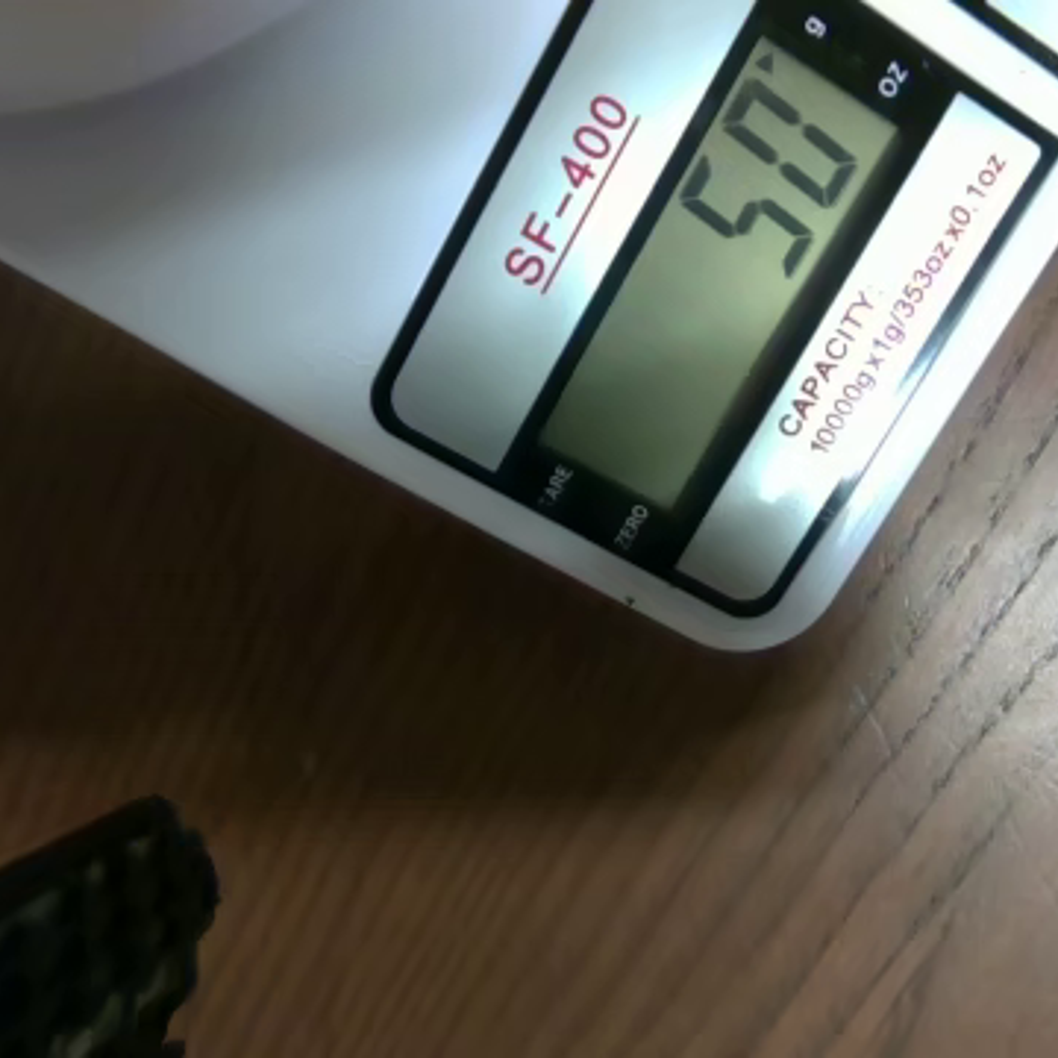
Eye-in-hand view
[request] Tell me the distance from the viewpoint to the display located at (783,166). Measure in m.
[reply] 0.111
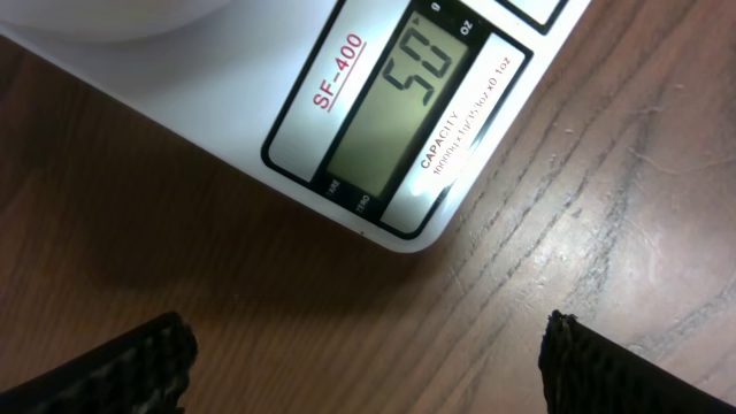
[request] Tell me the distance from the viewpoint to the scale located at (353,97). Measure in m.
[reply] 0.111
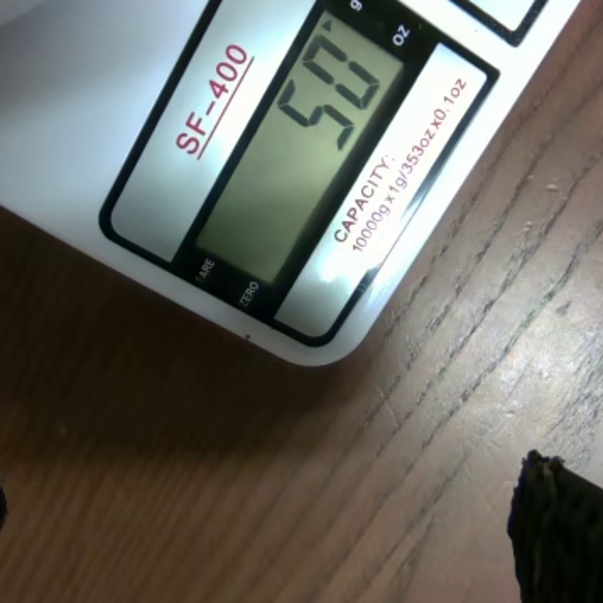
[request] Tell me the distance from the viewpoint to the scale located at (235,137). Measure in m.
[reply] 0.111
